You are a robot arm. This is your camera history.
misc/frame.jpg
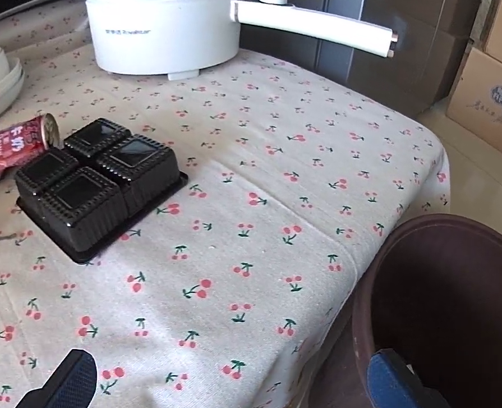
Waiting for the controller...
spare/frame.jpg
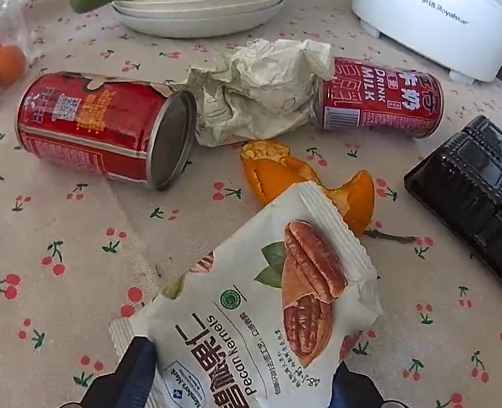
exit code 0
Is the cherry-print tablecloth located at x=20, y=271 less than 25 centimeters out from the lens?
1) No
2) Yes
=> 2
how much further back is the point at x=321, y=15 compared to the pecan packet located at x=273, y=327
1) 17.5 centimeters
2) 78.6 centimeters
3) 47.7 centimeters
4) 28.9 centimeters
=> 4
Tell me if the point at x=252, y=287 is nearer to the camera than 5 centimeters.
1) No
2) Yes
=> 1
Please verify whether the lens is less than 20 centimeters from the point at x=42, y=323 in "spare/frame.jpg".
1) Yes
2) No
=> 1
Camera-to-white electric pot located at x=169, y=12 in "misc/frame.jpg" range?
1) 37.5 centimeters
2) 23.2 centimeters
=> 1
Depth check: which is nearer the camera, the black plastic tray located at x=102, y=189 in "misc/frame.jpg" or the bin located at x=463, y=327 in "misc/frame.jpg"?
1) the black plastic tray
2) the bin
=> 1
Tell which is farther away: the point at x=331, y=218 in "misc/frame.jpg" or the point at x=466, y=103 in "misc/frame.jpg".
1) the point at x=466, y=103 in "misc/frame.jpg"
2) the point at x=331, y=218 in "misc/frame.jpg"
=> 1
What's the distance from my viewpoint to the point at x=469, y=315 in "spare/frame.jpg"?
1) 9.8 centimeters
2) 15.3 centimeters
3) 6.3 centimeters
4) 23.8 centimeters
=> 2
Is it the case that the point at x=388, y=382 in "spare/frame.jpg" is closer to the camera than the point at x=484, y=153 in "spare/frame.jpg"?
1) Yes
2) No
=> 1
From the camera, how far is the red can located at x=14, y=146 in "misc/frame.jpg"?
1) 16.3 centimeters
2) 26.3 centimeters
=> 2
